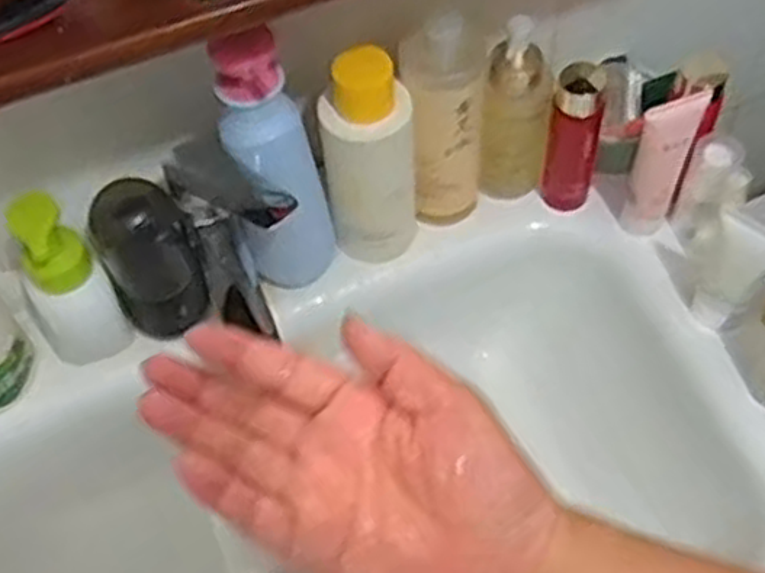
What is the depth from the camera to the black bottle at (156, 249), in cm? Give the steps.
Opposite edges: (111, 181), (182, 336)
Real size parallel to the image plane ≈ 12.4 cm
Apparent size = √((182 - 111)² + (336 - 181)²) = 170 px
Focal length ≈ 960 px
Depth = focal length · real size / apparent size = 960 · 12.4 / 170 = 70.0 cm
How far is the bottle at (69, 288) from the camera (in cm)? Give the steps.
Opposite edges: (18, 195), (101, 360)
Real size parallel to the image plane ≈ 13.4 cm
Apparent size = √((101 - 18)² + (360 - 195)²) = 185 px
Depth = focal length · real size / apparent size = 960 · 13.4 / 185 = 69.5 cm
